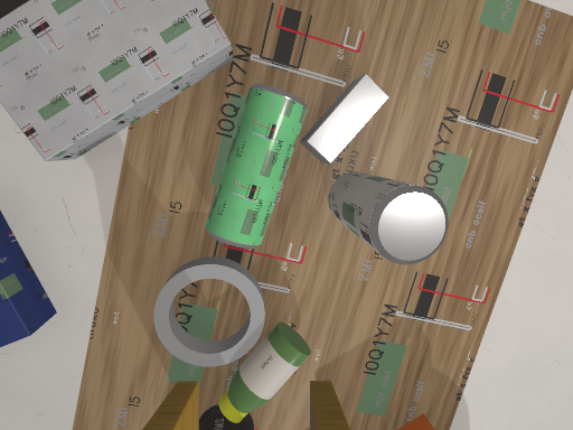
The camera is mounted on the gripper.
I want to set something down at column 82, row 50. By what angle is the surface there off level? 0 degrees.
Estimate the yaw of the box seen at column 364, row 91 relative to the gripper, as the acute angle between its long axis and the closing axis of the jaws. 48 degrees.
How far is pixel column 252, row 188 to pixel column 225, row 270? 9 centimetres.
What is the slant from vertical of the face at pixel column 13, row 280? 0 degrees.
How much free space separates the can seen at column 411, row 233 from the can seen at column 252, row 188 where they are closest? 5 centimetres.
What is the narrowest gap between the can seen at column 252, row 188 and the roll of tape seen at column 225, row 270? 3 centimetres.
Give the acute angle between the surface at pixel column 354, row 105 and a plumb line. 90 degrees.
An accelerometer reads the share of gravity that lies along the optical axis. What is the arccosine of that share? 12 degrees.
